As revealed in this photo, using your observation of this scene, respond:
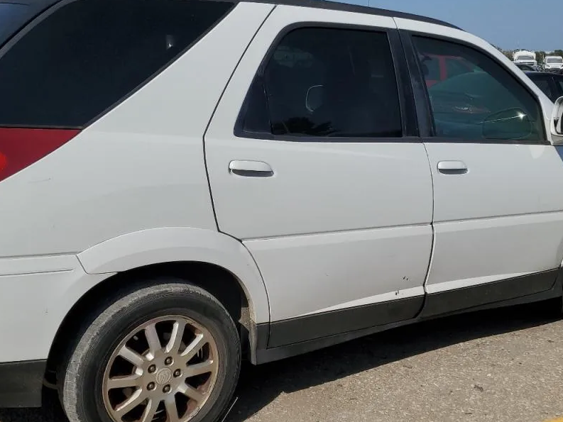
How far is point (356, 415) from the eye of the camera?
3346mm

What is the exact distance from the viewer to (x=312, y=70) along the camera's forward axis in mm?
3225

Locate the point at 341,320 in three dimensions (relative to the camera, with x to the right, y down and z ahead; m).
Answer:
(0.29, 0.53, 3.36)

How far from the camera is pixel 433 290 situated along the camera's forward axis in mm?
3668

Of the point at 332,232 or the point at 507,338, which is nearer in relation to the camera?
the point at 332,232

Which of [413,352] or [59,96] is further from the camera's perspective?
[413,352]

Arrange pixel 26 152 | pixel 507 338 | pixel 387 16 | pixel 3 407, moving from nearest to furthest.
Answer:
pixel 26 152 < pixel 3 407 < pixel 387 16 < pixel 507 338

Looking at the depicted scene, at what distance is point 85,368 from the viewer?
264cm

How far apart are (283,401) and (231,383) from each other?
19.6 inches

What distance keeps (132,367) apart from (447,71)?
2269mm

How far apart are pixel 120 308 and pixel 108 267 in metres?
0.18

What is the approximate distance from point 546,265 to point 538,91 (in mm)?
1024

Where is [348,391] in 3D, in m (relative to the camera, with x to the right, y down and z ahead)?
(0.34, 0.92, 3.59)

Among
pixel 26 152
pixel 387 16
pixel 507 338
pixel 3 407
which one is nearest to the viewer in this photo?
pixel 26 152

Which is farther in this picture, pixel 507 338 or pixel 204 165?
pixel 507 338

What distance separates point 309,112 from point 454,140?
2.93 ft

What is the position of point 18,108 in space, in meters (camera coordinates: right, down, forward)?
(-0.92, -0.36, 2.45)

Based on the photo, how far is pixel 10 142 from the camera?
2.40 metres

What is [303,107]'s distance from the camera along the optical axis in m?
3.14

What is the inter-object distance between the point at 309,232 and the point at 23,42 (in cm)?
139

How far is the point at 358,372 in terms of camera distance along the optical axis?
151 inches

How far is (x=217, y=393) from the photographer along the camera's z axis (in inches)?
119

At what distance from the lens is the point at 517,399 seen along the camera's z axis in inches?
140
